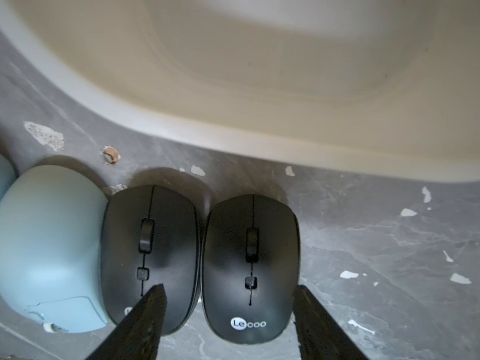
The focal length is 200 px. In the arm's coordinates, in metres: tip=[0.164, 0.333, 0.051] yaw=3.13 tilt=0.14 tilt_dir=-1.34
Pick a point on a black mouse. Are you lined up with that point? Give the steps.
Black mouse: at (150, 239)
Where the gripper would land: (224, 277)
Gap right in the image ~ -0.039 m
Gap up in the image ~ 0.017 m
Image right, in the arm's axes = (cos(yaw), sin(yaw)) = (cos(3.13), sin(3.13)) = (-1.000, 0.012)
Image up, in the arm's axes = (-sin(yaw), cos(yaw)) = (-0.012, -1.000)
Move = gap right * image right + gap up * image up = -0.039 * (-1.000, 0.012) + 0.017 * (-0.012, -1.000) = (0.039, -0.017) m
Goal = tip + move = (0.164, 0.333) + (0.039, -0.017) = (0.203, 0.316) m
Length of the move = sqrt(0.039**2 + (-0.017)**2) = 0.043 m
Lined up (within 0.02 m)? 0.043 >= 0.02, so no
